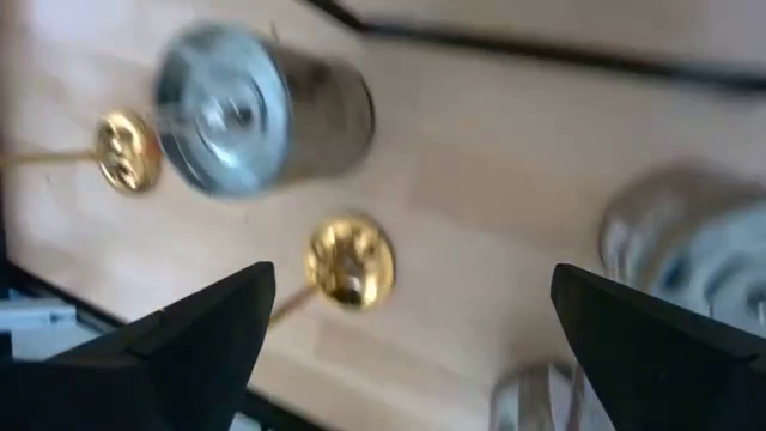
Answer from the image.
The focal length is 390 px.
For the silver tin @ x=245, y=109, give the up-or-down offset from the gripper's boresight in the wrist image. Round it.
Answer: In the tool frame, the up-or-down offset from the tool line to the silver tin @ x=245, y=109 is 0.04 metres up.
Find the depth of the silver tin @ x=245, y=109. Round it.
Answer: Relative to the camera, the silver tin @ x=245, y=109 sits at a depth of 0.16 metres.
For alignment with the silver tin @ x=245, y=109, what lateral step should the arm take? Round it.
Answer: To line the gripper up with the silver tin @ x=245, y=109, it needs to move 0.07 metres left.
